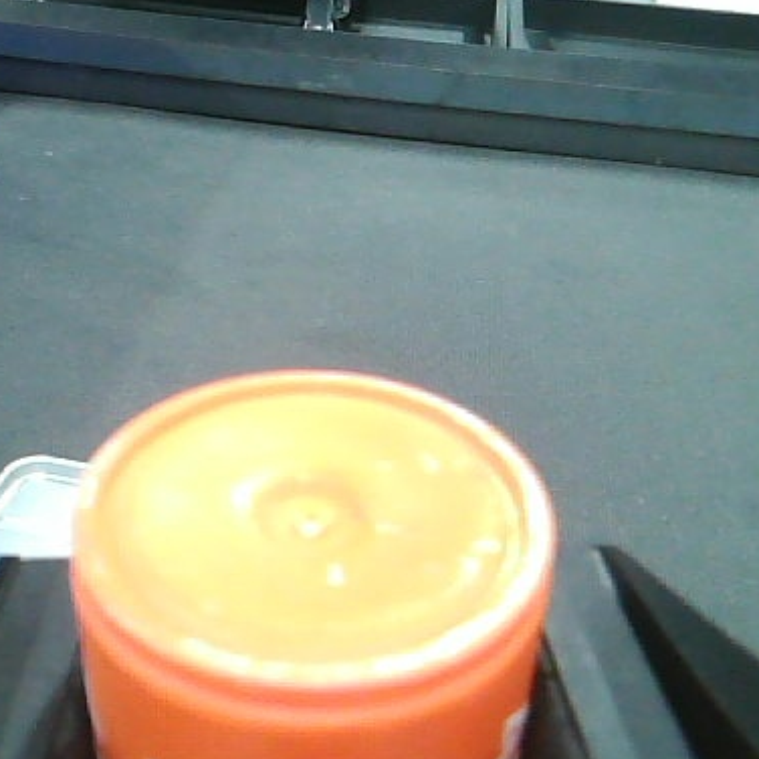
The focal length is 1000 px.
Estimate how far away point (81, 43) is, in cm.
113.7
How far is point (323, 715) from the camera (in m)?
0.076
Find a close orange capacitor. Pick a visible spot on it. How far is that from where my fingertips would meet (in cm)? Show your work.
Where the fingertips would meet: at (295, 594), depth ≈ 12.0 cm
Close orange capacitor: at (313, 584), depth ≈ 8.4 cm
Ahead = object depth - fingertip depth = 8.4 - 12.0 = -3.6 cm
Right of the fingertips ≈ 0.1 cm
Down from the fingertips ≈ -1.0 cm
Straight-line distance = √(ahead² + right² + down²) = √((-3.6)² + 0.1² + (-1.0)²) = 3.7 cm
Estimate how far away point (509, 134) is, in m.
1.083
